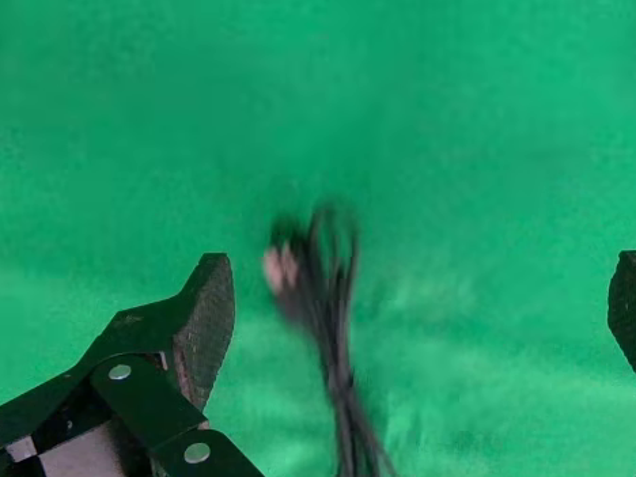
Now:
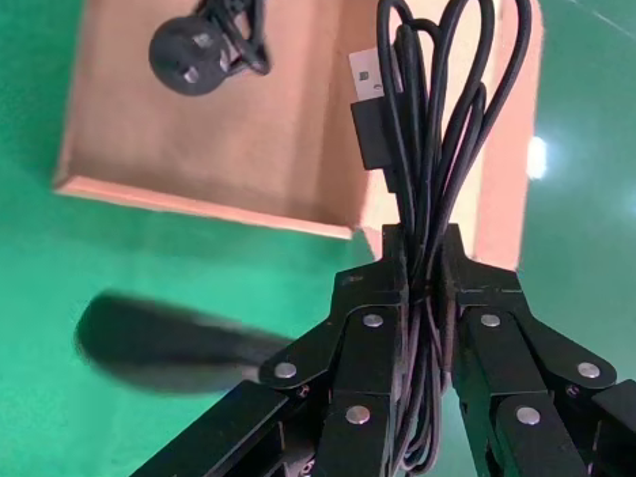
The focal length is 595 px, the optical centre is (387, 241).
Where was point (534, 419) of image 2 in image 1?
on the gripper
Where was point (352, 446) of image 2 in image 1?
on the gripper
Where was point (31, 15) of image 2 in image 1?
out of view
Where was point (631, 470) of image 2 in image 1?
on the gripper
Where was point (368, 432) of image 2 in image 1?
on the gripper
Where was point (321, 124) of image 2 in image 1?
out of view
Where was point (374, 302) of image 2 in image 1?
on the gripper
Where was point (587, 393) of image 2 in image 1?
on the gripper
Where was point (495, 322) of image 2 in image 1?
on the gripper
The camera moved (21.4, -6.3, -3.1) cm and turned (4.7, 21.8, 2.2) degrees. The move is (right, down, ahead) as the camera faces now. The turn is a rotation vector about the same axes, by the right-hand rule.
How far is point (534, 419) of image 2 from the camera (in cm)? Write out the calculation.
Match in image 1: it moves with the camera, so can't triangulate
Depth ≈ 8.7 cm
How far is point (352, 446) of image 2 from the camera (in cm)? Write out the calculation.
Match in image 1: it moves with the camera, so can't triangulate
Depth ≈ 8.2 cm
